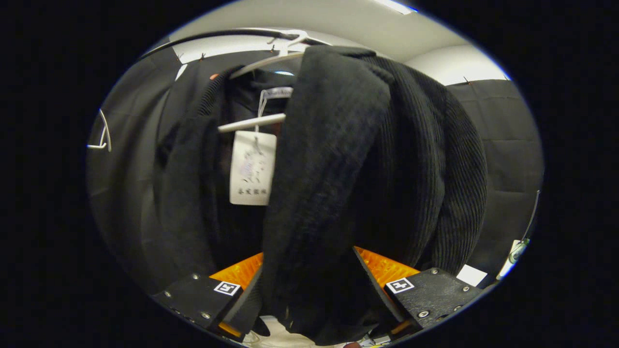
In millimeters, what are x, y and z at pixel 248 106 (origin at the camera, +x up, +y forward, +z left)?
(112, 179, 86)

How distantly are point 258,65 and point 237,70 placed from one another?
32 mm

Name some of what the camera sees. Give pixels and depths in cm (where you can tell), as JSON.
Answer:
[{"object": "black jacket", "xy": [333, 169]}, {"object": "white hanger", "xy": [251, 123]}, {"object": "paper tag", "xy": [251, 169], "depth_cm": 17.6}]

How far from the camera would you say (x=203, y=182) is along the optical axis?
0.12 m

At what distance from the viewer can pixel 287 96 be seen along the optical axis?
7.18 inches

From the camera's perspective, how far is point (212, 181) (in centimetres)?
13.1

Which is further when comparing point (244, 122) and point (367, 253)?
point (244, 122)

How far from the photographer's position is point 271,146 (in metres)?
0.18

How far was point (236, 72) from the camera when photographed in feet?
0.48

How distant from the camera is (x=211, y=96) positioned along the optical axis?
12.3 cm

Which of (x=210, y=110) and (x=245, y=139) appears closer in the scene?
(x=210, y=110)

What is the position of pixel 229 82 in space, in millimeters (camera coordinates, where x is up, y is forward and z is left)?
(146, 150, 110)

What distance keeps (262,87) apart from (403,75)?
18.8cm

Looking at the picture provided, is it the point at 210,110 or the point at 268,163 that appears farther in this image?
the point at 268,163

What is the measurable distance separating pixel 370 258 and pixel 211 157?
180mm

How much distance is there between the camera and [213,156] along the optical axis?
5.22 inches

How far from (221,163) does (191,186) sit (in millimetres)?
57

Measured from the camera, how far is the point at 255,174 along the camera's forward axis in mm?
177
